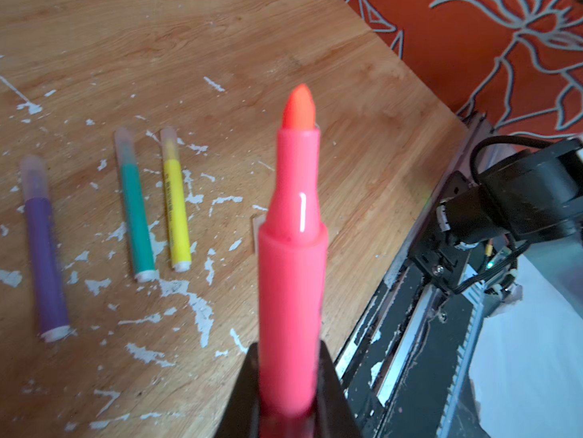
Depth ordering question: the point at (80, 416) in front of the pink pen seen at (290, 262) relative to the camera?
Nope
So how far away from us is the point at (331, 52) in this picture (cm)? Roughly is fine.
44 centimeters
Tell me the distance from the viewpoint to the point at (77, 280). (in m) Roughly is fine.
0.20 meters
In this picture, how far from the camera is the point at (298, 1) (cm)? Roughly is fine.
45 centimeters
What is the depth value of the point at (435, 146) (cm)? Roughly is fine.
45 centimeters
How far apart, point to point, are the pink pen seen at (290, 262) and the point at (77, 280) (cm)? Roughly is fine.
22 centimeters
